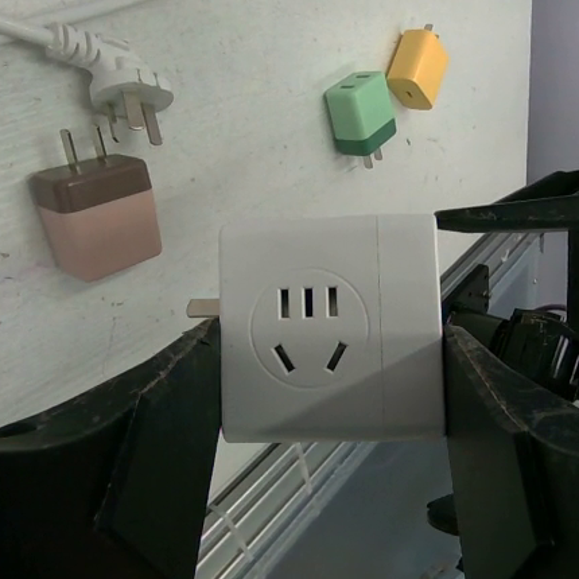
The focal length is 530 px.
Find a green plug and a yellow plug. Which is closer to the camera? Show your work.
Green plug: at (361, 113), depth ≈ 34.1 cm
Yellow plug: at (415, 66), depth ≈ 38.1 cm
Depths: 34.1 < 38.1
Answer: green plug
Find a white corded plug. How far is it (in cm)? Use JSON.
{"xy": [116, 76], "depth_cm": 21.1}
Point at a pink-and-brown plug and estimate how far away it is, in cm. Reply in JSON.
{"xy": [94, 217], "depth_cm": 21.3}
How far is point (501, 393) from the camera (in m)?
0.093
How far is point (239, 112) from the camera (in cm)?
29.4
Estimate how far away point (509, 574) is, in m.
0.082
